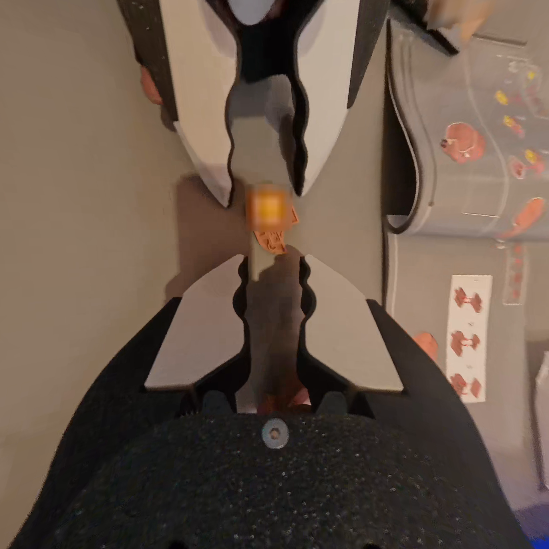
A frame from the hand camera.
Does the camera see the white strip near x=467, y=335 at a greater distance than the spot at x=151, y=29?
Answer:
Yes.
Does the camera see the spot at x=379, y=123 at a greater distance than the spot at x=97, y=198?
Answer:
Yes.
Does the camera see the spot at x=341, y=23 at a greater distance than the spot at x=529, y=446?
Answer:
No.
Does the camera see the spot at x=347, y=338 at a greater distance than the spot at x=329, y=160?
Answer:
No.
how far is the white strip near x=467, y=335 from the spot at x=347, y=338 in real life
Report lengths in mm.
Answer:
About 172 mm apart.
